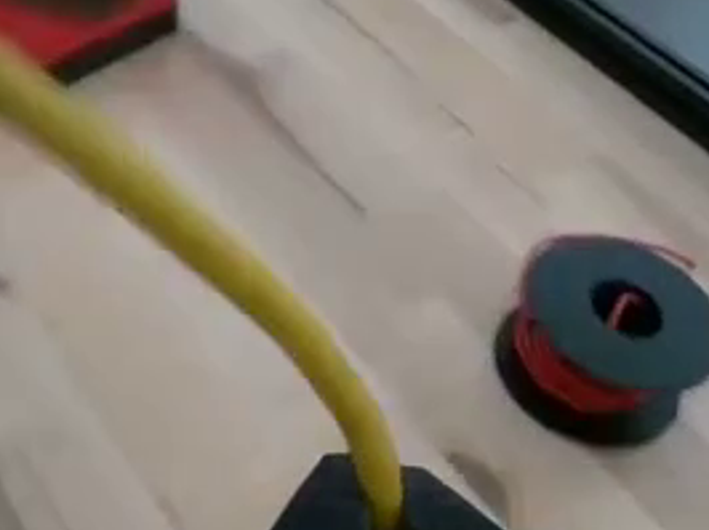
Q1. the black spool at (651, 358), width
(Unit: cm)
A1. About 5.9 centimeters across.

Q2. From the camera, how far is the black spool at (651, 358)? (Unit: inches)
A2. The camera is 10.6 inches from the black spool at (651, 358).

